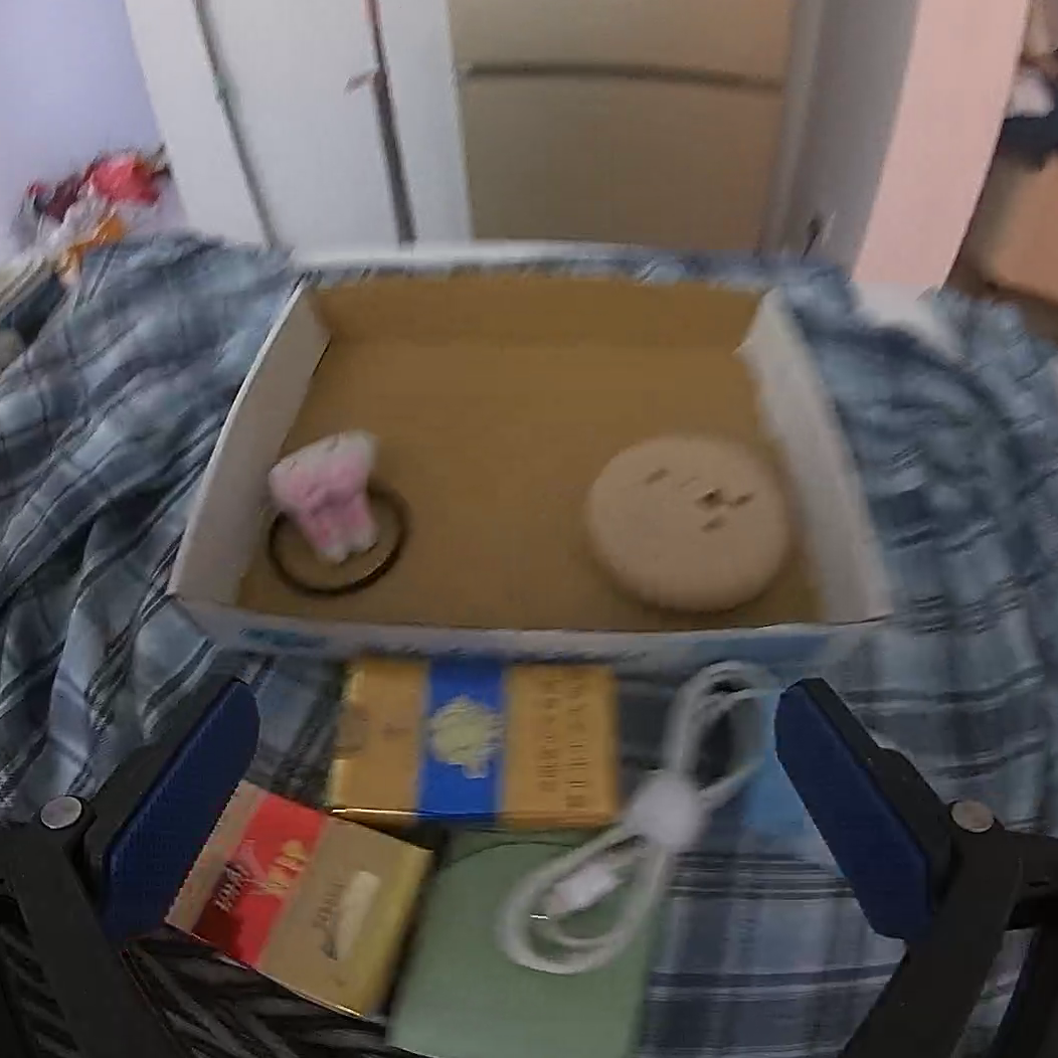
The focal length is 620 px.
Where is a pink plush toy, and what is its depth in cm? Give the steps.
Pixel: (329, 496)
Edges: (321, 438), (325, 560)
Size in pixels = √((325 - 321)² + (560 - 438)²) = 122 px
Real size ≈ 5.0 cm
Distance from the camera = focal length × real size / size in pixels = 620 × 5.0 / 122 = 25.4 cm
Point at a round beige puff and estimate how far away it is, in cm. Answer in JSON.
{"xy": [691, 521], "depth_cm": 23.1}
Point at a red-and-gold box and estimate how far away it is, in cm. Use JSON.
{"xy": [304, 898], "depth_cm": 13.9}
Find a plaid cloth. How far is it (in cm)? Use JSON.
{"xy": [998, 536], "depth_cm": 22.2}
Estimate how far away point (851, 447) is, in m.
0.27
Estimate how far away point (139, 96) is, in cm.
231.5
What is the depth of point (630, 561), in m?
0.22
